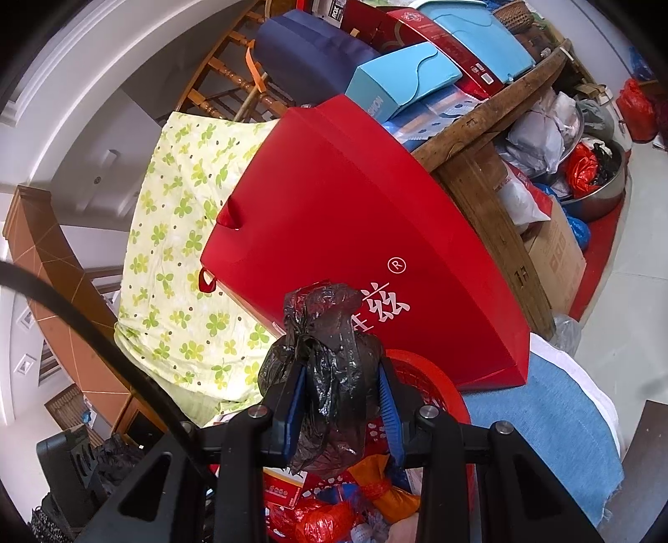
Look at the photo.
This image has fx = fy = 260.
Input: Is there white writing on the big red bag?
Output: Yes, there is.
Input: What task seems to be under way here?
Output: The gripper seems to be picking up or putting down a black plastic bag over a red basket.
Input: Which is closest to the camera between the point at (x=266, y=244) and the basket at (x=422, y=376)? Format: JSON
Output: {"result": "basket at (x=422, y=376)"}
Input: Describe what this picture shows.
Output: A gripper holds a black plastic bag in a cluttered room, with a large red bag, a cloth printed with green clovers and a red basket of plastic bags nearby.
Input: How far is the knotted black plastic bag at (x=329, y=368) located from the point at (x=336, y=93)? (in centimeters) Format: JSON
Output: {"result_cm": 58.7}
